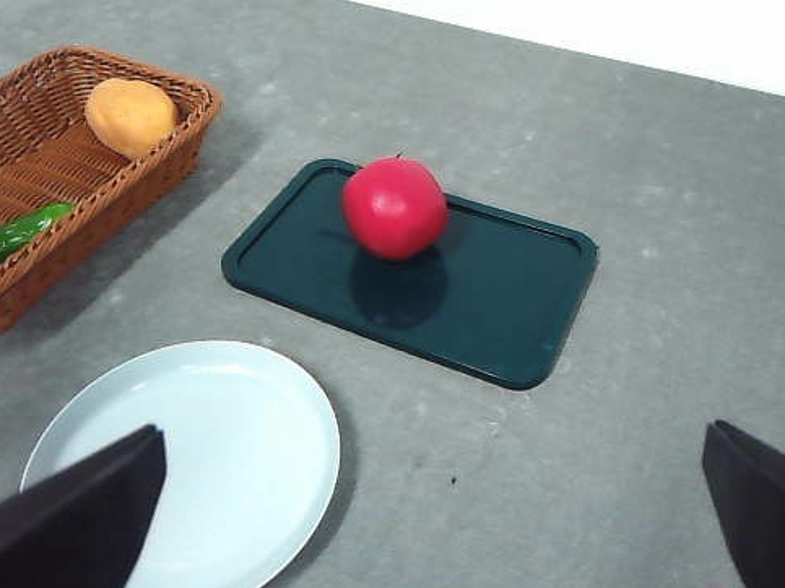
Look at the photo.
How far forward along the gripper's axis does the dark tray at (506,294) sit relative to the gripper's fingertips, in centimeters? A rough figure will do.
40 cm
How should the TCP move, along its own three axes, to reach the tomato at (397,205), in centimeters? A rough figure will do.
3 cm to the left, 7 cm down, 41 cm forward
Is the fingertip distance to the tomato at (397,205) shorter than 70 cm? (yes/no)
yes
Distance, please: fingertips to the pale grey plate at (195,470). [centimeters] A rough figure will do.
37 cm
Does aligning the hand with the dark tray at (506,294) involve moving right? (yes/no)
yes
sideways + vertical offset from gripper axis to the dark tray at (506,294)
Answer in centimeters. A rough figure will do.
5 cm to the right, 14 cm down
